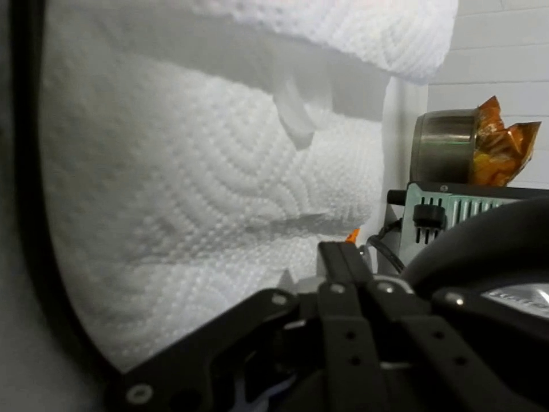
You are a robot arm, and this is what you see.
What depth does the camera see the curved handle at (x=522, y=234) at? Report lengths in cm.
about 15.0 centimeters
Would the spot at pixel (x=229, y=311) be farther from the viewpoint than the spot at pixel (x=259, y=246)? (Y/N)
N
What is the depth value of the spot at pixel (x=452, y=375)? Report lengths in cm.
about 8.3 centimeters
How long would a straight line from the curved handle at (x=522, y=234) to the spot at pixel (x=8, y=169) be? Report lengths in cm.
about 15.6 centimeters
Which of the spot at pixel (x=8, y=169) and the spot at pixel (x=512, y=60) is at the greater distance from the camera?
the spot at pixel (x=512, y=60)
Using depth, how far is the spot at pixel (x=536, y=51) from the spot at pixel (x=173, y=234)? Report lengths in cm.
about 116.5 centimeters
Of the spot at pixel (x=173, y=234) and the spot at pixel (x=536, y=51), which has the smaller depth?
the spot at pixel (x=173, y=234)
